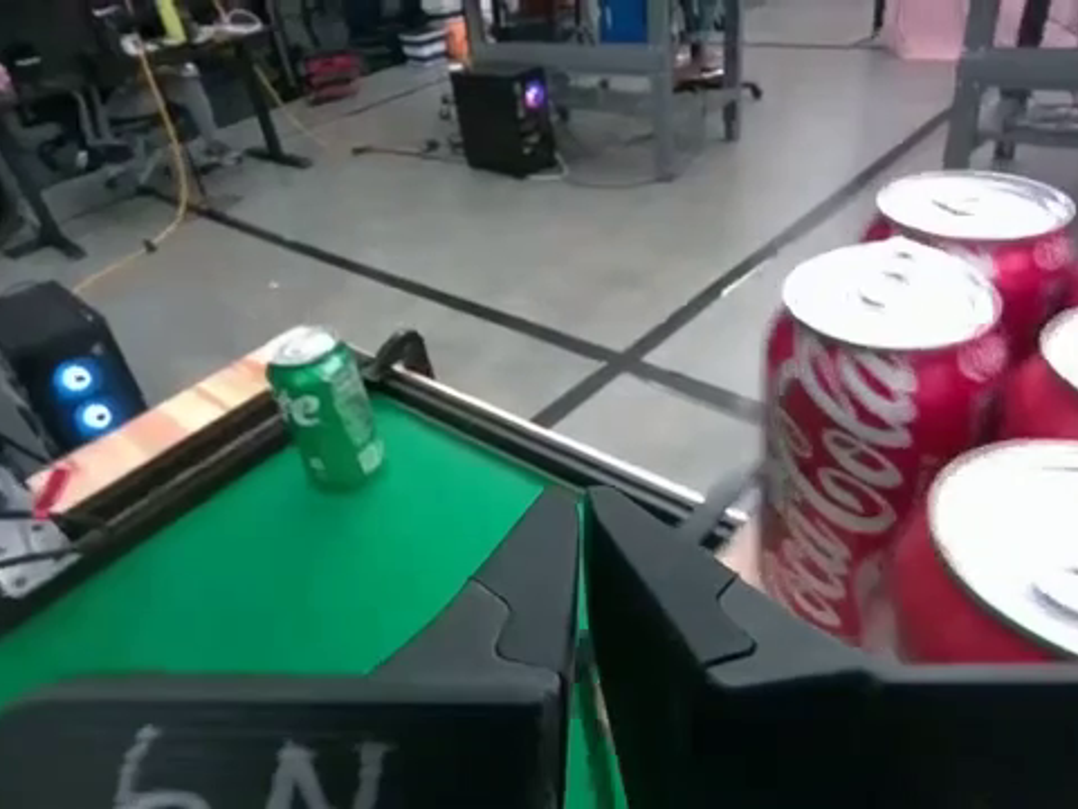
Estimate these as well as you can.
Horizontally in the photo, is the path from the red Coca-Cola can at pixel (x=987, y=214) to the green Sprite can at pixel (x=313, y=374) to the right or to the left?
Answer:
left
Toward the green Sprite can at pixel (x=313, y=374): does the red Coca-Cola can at pixel (x=987, y=214) go closer to the camera or farther from the camera?
Answer:
farther
With fingers that open to 140 mm, is the green Sprite can at pixel (x=313, y=374) too wide for the gripper to close around it? True or false?
Answer:
False
